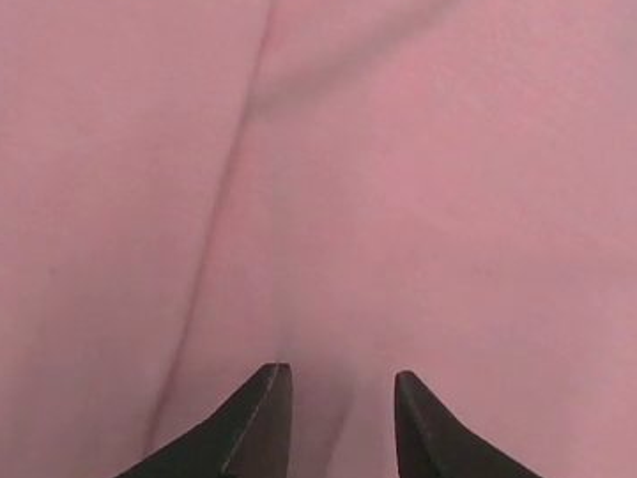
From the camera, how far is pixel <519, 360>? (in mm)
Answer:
~176 millimeters
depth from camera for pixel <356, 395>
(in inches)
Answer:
~6.5 inches
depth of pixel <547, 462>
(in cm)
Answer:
~17.8 centimeters
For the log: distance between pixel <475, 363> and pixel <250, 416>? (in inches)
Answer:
~3.2 inches
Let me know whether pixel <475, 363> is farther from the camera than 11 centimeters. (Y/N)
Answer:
Y
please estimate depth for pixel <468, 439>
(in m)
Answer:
~0.099 meters
